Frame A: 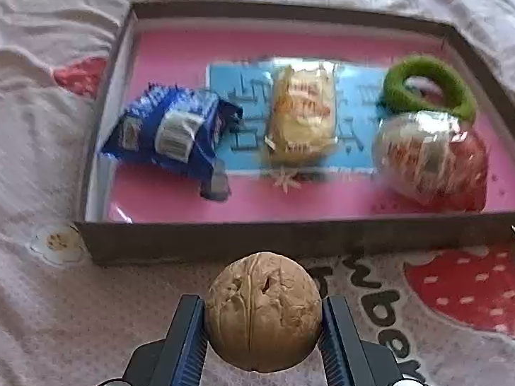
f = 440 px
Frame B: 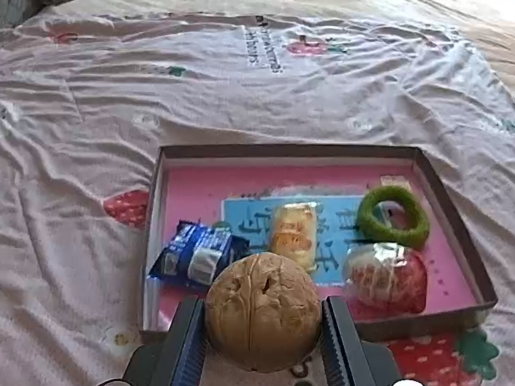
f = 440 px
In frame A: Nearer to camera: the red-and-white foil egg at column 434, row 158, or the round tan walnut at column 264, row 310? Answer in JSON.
{"answer": "round tan walnut"}
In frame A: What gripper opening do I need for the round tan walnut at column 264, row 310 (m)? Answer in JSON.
{"answer_m": 0.031}
